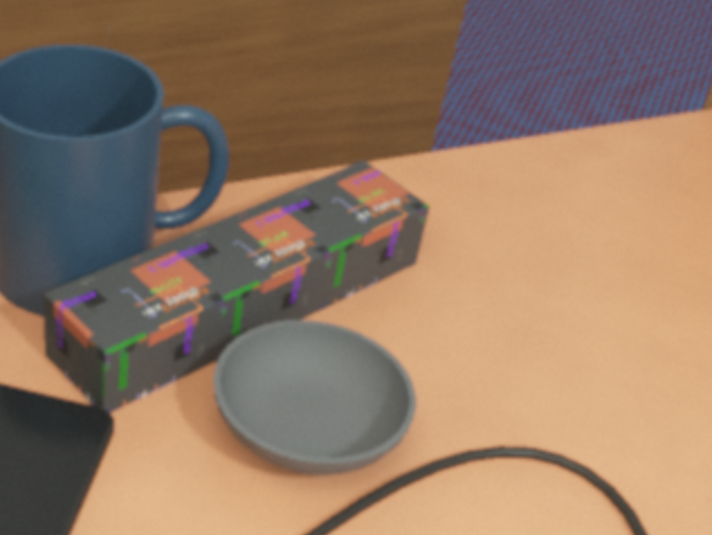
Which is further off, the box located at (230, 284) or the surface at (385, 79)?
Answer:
The surface at (385, 79)
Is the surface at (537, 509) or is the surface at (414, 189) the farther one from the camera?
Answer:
The surface at (414, 189)
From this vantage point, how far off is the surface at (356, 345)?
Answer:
57.4 cm
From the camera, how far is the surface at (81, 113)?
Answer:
60.7 cm
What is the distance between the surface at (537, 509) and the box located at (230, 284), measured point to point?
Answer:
16.7 cm
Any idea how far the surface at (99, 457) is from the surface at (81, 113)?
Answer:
18.7 cm
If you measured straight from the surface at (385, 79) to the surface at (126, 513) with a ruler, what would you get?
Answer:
67.7 cm
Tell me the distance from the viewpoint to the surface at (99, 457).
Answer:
51.3 cm
